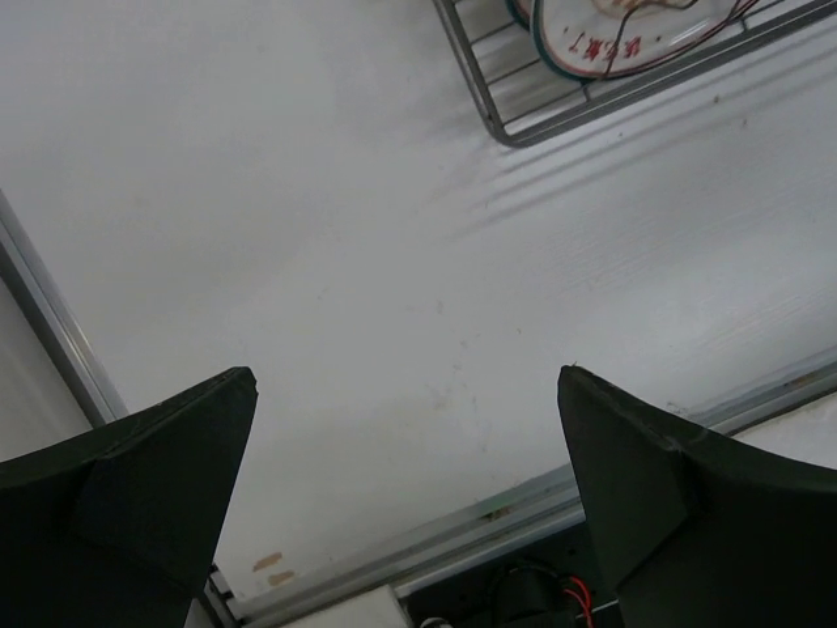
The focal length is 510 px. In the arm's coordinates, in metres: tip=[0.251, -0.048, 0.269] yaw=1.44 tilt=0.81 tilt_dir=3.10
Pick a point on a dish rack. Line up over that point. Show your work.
Dish rack: pixel (527, 105)
Where the gripper would land: (445, 313)
Gap right in the picture ~ 0.062 m
Gap up in the picture ~ 0.155 m
Picture right, in the arm's axes = (cos(yaw), sin(yaw)) = (cos(1.44), sin(1.44)) = (0.130, 0.991)
Picture up, in the arm's axes = (-sin(yaw), cos(yaw)) = (-0.991, 0.130)
Move = gap right * picture right + gap up * picture up = 0.062 * (0.130, 0.991) + 0.155 * (-0.991, 0.130) = (-0.146, 0.082) m
New position = tip + move = (0.251, -0.048) + (-0.146, 0.082) = (0.105, 0.034) m
Length of the move = sqrt((-0.146)**2 + 0.082**2) = 0.167 m
Lined up already (within 0.02 m)? 0.167 >= 0.02, so no
